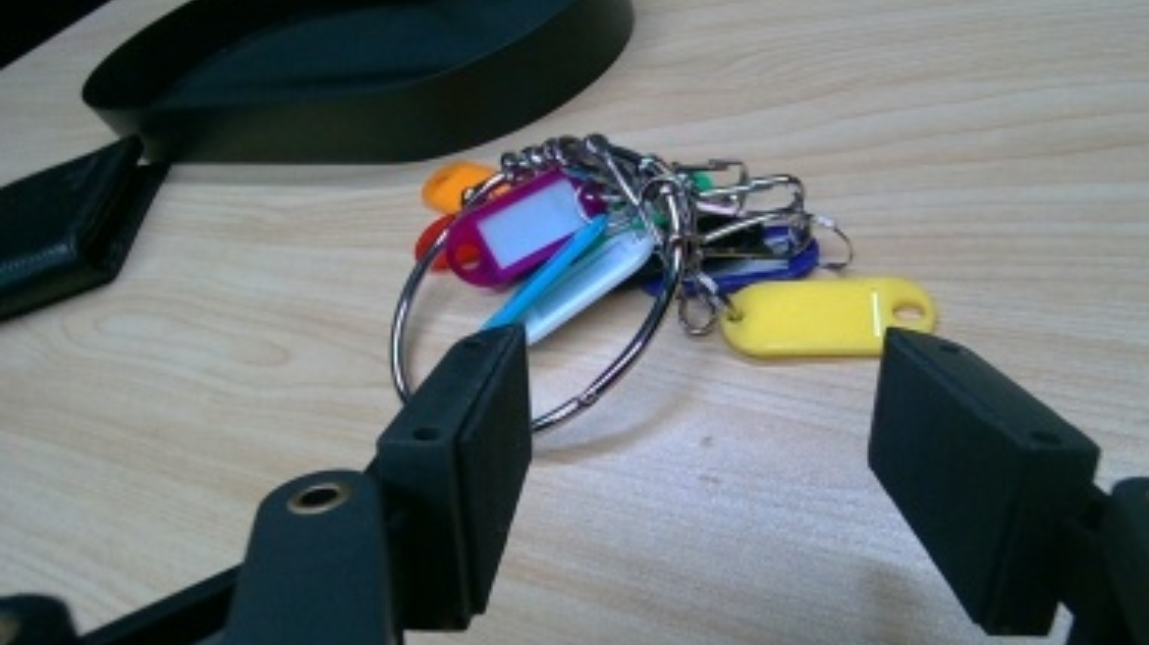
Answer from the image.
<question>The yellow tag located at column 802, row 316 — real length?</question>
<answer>That's around 4.6 cm.</answer>
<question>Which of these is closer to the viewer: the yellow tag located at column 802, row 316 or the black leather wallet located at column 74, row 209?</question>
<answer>The closer one is the yellow tag.</answer>
